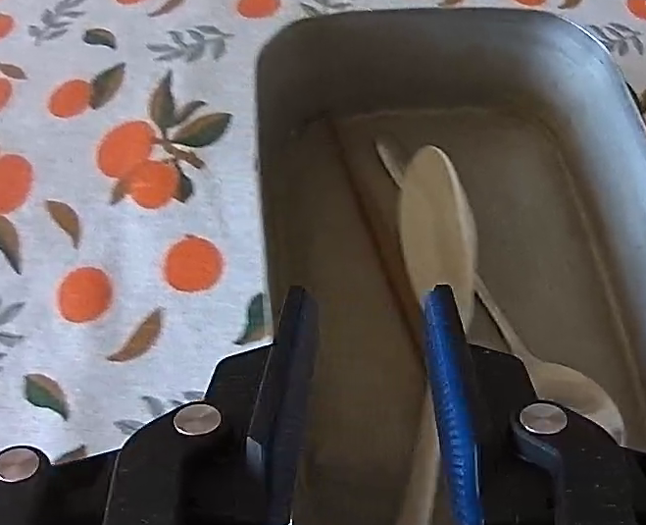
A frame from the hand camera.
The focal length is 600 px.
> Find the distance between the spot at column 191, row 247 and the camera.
Roughly 21.2 cm
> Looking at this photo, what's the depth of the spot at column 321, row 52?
Roughly 19.8 cm
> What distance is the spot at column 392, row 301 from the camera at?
Roughly 20.2 cm
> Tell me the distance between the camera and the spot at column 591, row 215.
Roughly 21.4 cm
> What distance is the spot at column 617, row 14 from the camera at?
Roughly 27.2 cm
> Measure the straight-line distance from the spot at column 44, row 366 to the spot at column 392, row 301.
Roughly 12.2 cm
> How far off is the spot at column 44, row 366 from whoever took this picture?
Roughly 19.1 cm
